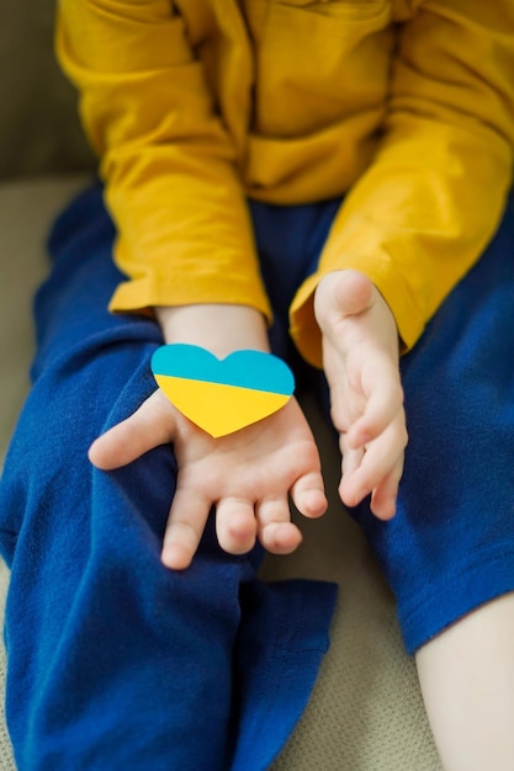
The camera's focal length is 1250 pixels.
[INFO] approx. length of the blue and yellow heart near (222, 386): 56 millimetres
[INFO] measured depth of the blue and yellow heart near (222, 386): 504 millimetres
